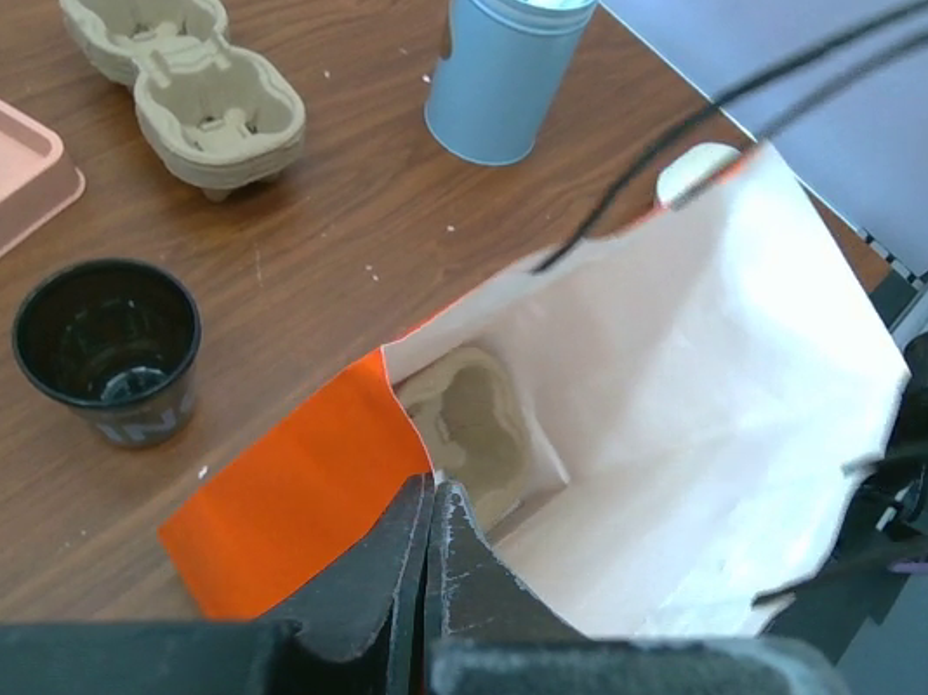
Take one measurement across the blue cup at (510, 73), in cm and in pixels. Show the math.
Real size ≈ 10.0 cm
Opposite edges: (442, 50), (557, 89)
Size in pixels = √((557 - 442)² + (89 - 50)²) = 121 px
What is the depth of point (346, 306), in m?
0.51
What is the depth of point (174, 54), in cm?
48.9
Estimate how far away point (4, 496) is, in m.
0.39
